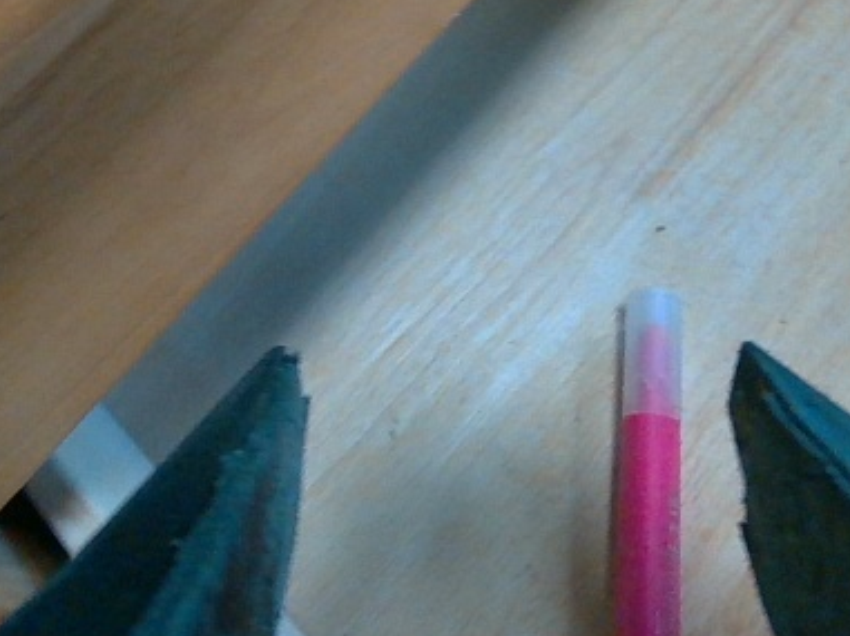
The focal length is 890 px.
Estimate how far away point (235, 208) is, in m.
0.167
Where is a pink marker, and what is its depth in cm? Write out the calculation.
Location: (650, 556)
Edge pixels: (612, 511), (679, 511)
Apparent size = 679 - 612 = 67 px
Actual size ≈ 1.7 cm
Distance = focal length × actual size / apparent size = 890 × 1.7 / 67 = 22.6 cm
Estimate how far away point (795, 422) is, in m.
0.086
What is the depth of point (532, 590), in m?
0.243
